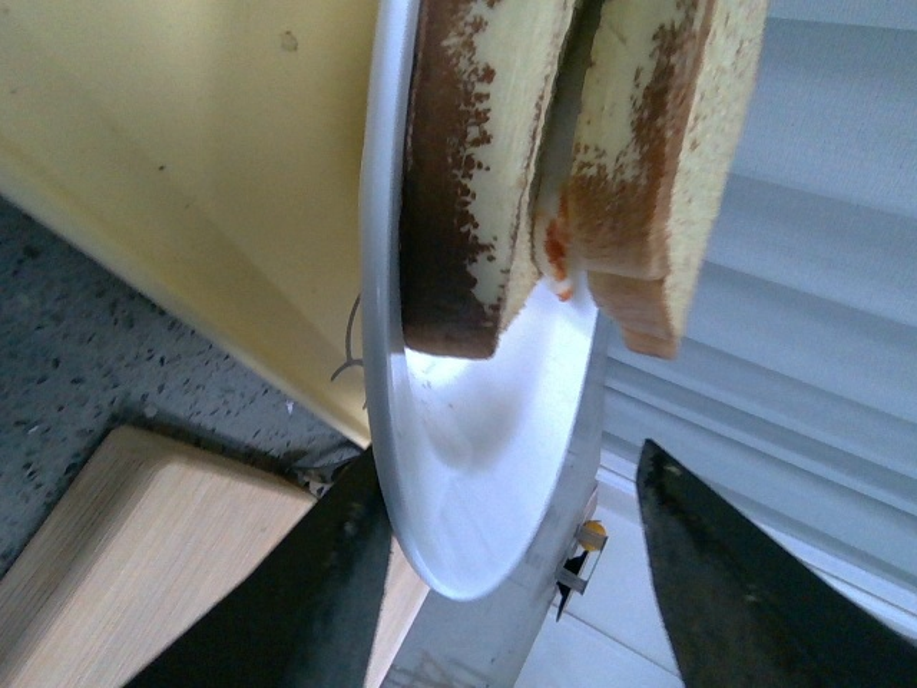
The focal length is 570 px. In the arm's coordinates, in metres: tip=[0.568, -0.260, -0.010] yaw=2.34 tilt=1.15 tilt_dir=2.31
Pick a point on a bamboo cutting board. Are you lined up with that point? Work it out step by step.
Bamboo cutting board: at (158, 529)
Spot straight below the gripper: (266, 393)
Offset right in the image ≈ -0.025 m
Offset up in the image ≈ -0.020 m
Image right, in the arm's axes = (cos(yaw), sin(yaw)) = (cos(2.34), sin(2.34)) = (-0.696, 0.718)
Image up, in the arm's axes = (-sin(yaw), cos(yaw)) = (-0.718, -0.696)
Move = offset right × image right + offset up × image up = -0.025 × (-0.696, 0.718) + (-0.020) × (-0.718, -0.696) = (0.032, -0.004) m
Goal = tip + move = (0.568, -0.260) + (0.032, -0.004) = (0.600, -0.264) m
Distance to move = √(0.032² + (-0.004)²) = 0.032 m
Lined up (within 0.02 m)? 0.032 ≥ 0.02, so no
